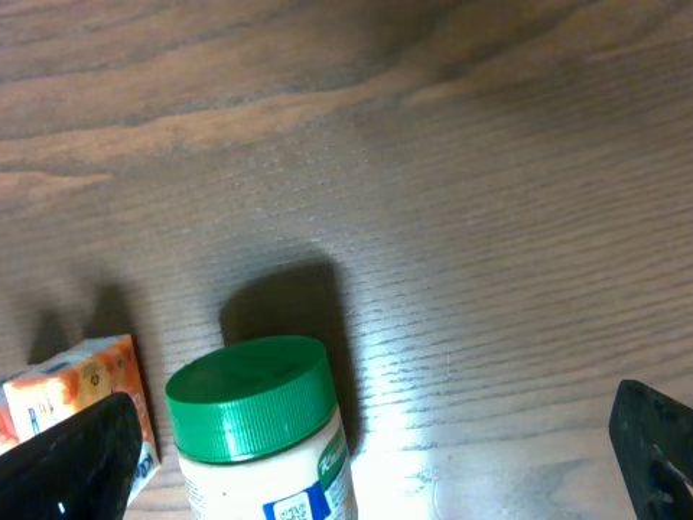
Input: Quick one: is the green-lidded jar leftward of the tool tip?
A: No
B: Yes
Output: B: Yes
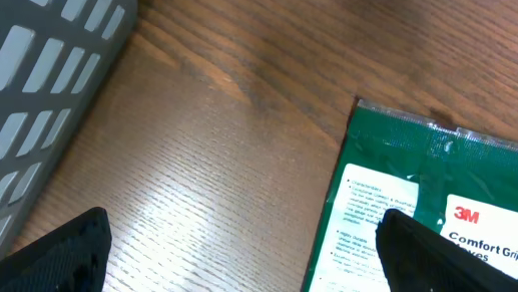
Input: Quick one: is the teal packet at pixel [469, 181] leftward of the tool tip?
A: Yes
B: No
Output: B: No
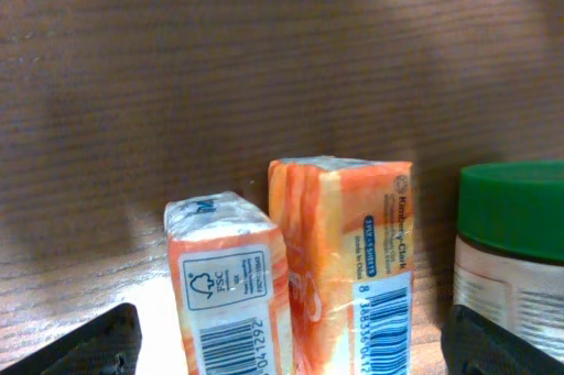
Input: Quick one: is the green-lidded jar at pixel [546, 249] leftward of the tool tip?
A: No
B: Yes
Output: A: No
